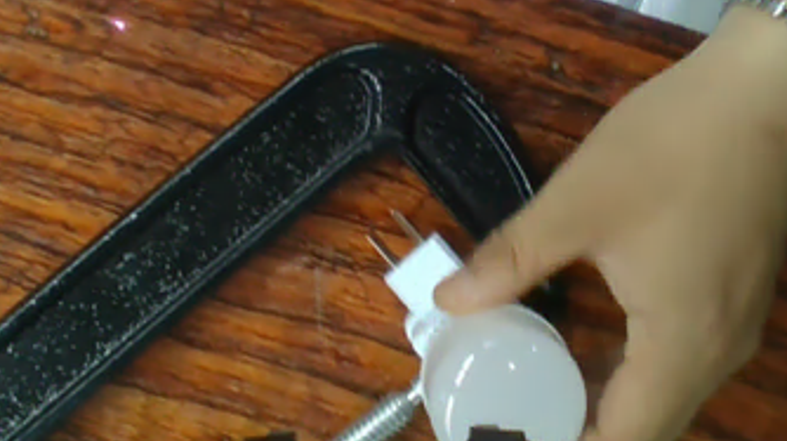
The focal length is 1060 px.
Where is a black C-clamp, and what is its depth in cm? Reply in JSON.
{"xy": [380, 100], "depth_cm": 40.8}
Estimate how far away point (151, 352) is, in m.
0.425
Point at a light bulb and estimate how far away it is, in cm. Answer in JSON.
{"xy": [500, 376], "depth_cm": 32.4}
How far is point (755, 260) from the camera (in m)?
0.321
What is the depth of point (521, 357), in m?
0.324
